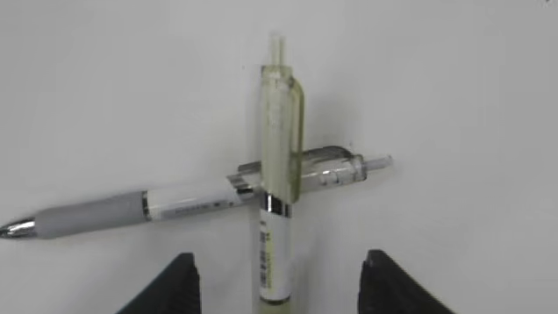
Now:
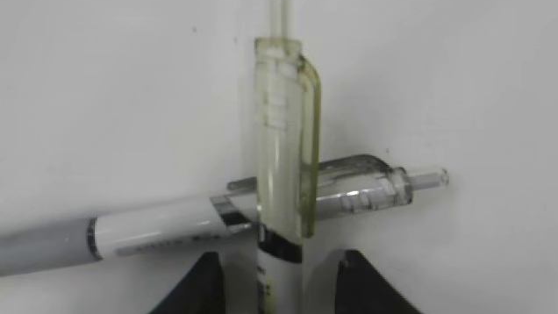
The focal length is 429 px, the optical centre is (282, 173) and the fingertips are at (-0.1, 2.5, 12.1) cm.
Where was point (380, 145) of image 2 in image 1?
[347, 137]
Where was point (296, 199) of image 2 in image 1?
[287, 175]
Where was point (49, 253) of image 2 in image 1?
[115, 215]
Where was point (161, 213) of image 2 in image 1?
[193, 186]
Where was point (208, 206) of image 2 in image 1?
[226, 181]
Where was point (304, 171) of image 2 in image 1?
[293, 157]
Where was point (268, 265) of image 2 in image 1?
[268, 219]
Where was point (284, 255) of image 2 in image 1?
[279, 212]
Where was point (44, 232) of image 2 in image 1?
[111, 201]
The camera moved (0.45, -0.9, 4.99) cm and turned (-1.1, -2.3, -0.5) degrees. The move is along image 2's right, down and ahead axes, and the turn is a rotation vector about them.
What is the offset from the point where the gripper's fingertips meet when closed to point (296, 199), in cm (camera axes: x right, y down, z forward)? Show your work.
Same point in image 1: (287, 175)
Lens distortion: small
With the camera's turn undone = (287, 175) rotated by (1.1, 2.3, 0.5) degrees = (304, 167)
Parallax in y = 167 - 199 = -32 px
Pixels from centre = 167 - 173 = -6 px
Depth = (focal length * move down - pixels from centre * move ahead) / parallax = (429 * (-0.9) - (-6) * 4.99) / (-32) = (-386.1 - (-29.94)) / (-32) = -356.16 / (-32) = 11.1 cm
Right of the camera = (x - centre x) * depth / focal length = (296 - 282) * 11.1 / 429 = 0.4 cm
Down from the camera = (y - centre y) * depth / focal length = (199 - 173) * 11.1 / 429 = 0.7 cm
Offset = (right, down, depth) - fingertips = (0.4, 0.7, 11.1) - (-0.1, 2.5, 12.1) = (0.5, -1.8, -1.0) cm
Between the fingers? no
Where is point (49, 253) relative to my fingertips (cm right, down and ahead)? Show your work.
Same point in image 1: (115, 215)
Lens distortion: small
With the camera's turn undone = (115, 215) rotated by (1.1, 2.3, 0.5) degrees = (134, 205)
Parallax in x = 134 - 49 = 85 px
Pixels from centre = 134 - 282 = -148 px
Depth = (focal length * move right - pixels from centre * move ahead) / parallax = (429 * 0.45 - (-148) * 4.99) / 85 = (193.05 - (-738.52)) / 85 = 931.57 / 85 = 11.0 cm
Right of the camera = (x - centre x) * depth / focal length = (49 - 282) * 11.0 / 429 = -6.0 cm
Down from the camera = (y - centre y) * depth / focal length = (253 - 173) * 11.0 / 429 = 2.1 cm
Offset = (right, down, depth) - fingertips = (-6.0, 2.1, 11.0) - (-0.1, 2.5, 12.1) = (-5.9, -0.4, -1.1) cm
Between the fingers? no
